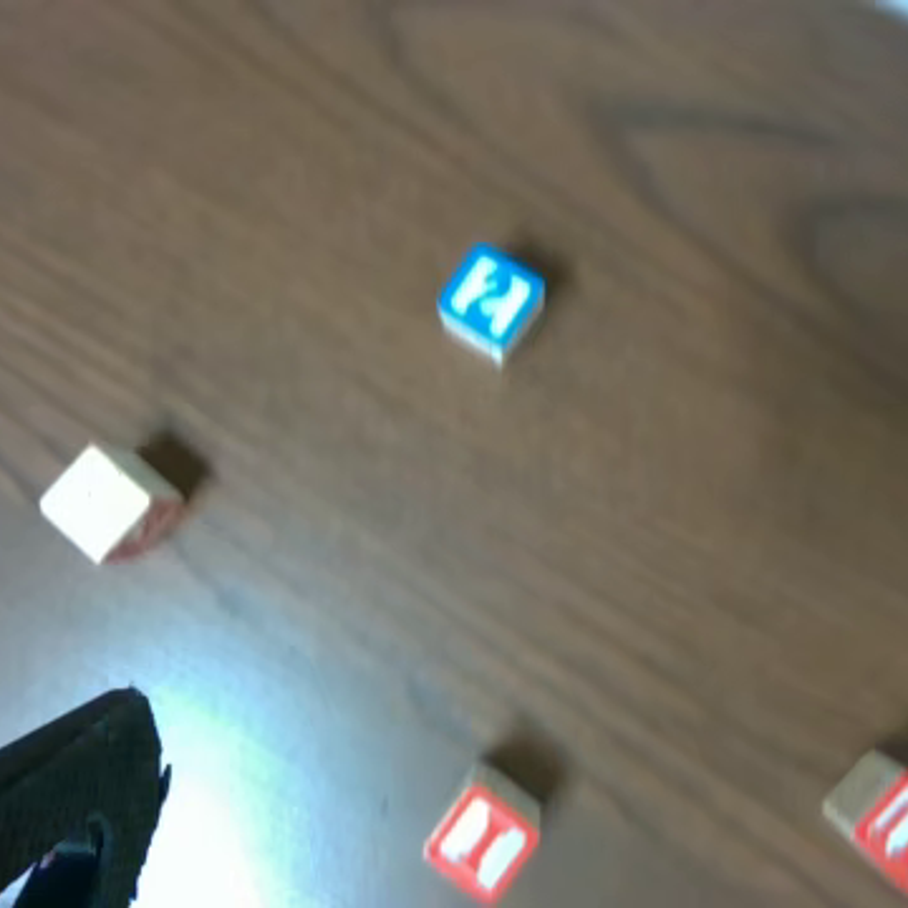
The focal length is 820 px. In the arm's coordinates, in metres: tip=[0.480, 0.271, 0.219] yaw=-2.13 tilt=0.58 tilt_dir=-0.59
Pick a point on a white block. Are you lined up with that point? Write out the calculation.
White block: at (112, 503)
Where the gripper would land: (538, 630)
Error right in the picture ≈ -0.152 m
Error up in the picture ≈ 0.044 m
Picture right, in the arm's axes = (cos(yaw), sin(yaw)) = (cos(-2.13), sin(-2.13)) = (-0.531, -0.848)
Picture up, in the arm's axes = (-sin(yaw), cos(yaw)) = (0.848, -0.531)
Move = error right × picture right + error up × picture up = -0.152 × (-0.531, -0.848) + 0.044 × (0.848, -0.531) = (0.118, 0.106) m
Target = tip + move = (0.480, 0.271) + (0.118, 0.106) = (0.598, 0.377) m
Length of the move = √(0.118² + 0.106²) = 0.159 m
Lined up (within 0.02 m)? 0.159 ≥ 0.02, so no
